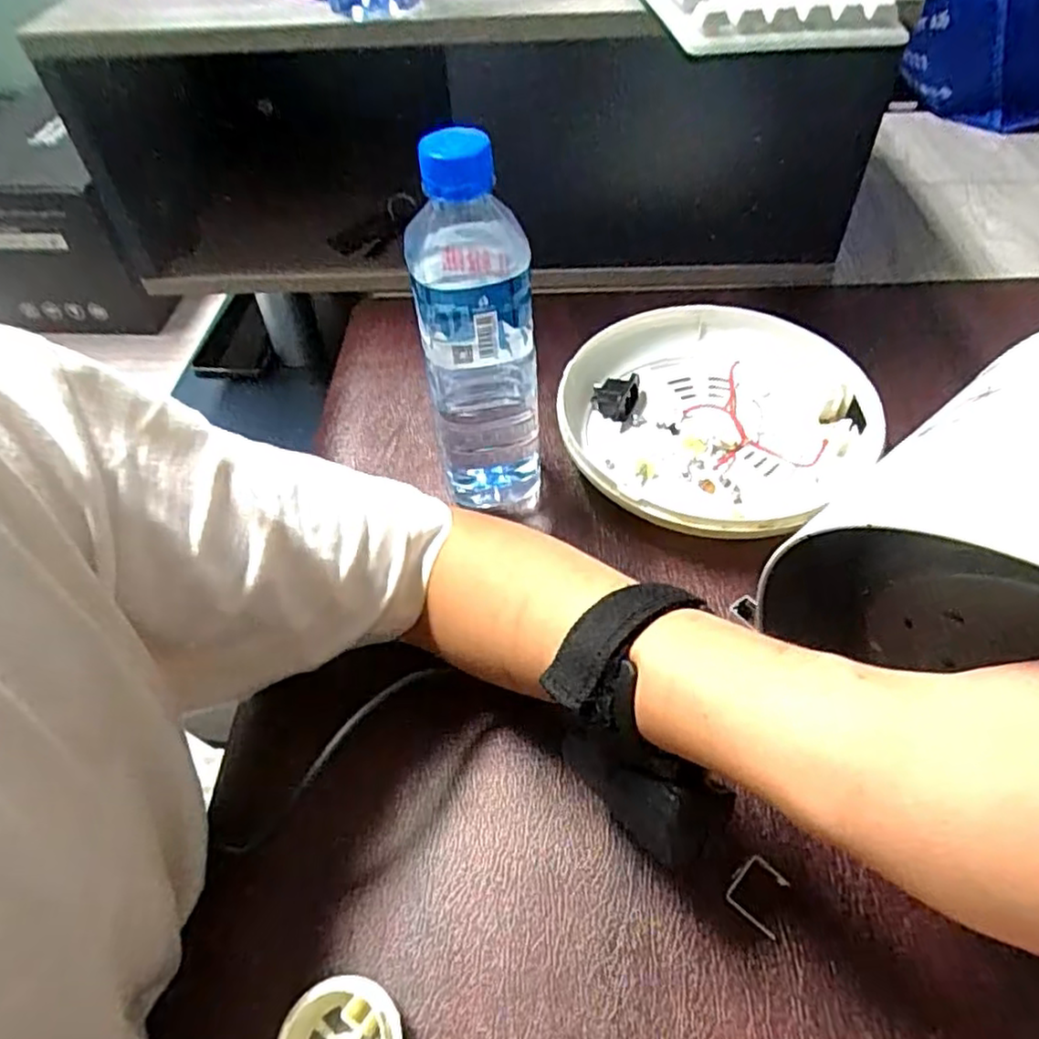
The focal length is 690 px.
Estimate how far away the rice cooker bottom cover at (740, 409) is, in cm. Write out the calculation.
Edge pixels: (557, 425), (887, 425)
Actual size ≈ 22.5 cm
Size in pixels = 887 − 557 = 330 px
Distance from the camera = focal length × actual size ÷ size in pixels = 690 × 22.5 ÷ 330 = 47.0 cm
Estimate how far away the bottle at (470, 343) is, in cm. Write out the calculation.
Edge pixels: (444, 127), (516, 512)
Actual size ≈ 22.0 cm
Size in pixels = √((516 − 444)² + (512 − 127)²) = 392 px
Distance from the camera = focal length × actual size ÷ size in pixels = 690 × 22.0 ÷ 392 = 38.7 cm
